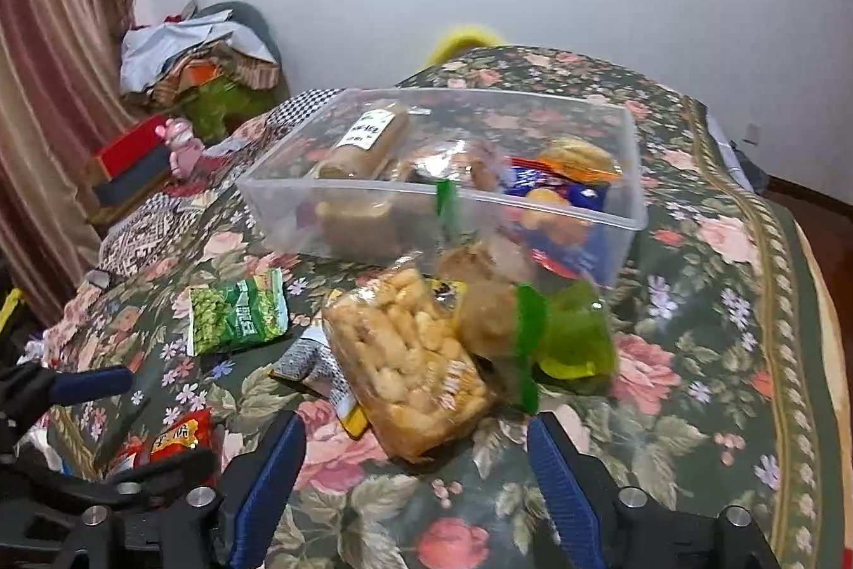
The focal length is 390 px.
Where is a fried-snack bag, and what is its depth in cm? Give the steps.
Location: (413, 359)
Opposite edges: (368, 281), (450, 442)
Size in pixels = √((450 − 368)² + (442 − 281)²) = 181 px
Physical size ≈ 7.6 cm
Distance from the camera = focal length × physical size ÷ size in pixels = 390 × 7.6 ÷ 181 = 16.4 cm
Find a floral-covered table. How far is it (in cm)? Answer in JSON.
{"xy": [711, 346], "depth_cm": 18.8}
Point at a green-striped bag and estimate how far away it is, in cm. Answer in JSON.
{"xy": [527, 327], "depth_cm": 14.3}
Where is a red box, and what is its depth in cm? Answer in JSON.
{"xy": [127, 155], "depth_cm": 86.5}
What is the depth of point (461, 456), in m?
0.17
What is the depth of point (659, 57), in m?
1.05
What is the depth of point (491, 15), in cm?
115.5
